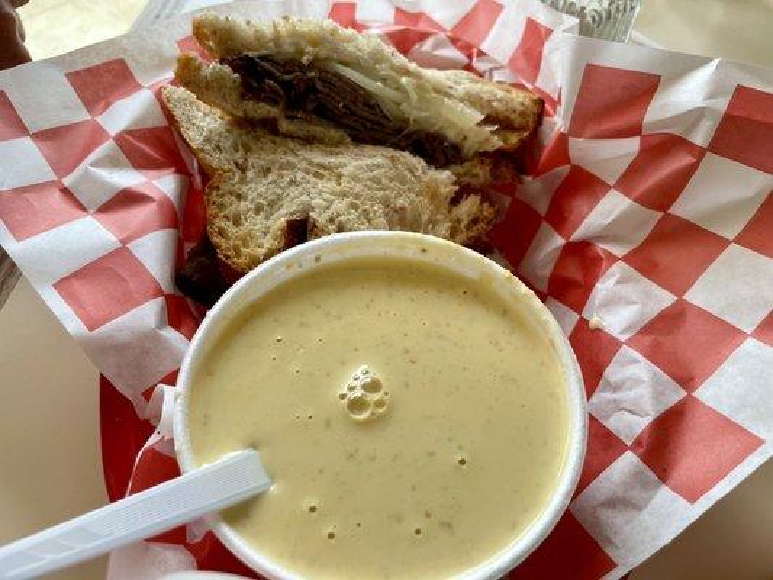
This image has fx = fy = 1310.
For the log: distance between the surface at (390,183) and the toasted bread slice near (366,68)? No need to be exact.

0.04m.

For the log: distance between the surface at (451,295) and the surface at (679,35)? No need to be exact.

0.20m.

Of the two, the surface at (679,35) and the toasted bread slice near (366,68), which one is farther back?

The surface at (679,35).

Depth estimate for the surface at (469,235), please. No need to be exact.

0.44m.

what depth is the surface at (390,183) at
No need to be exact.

0.42m.

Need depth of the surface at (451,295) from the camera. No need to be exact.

0.37m.

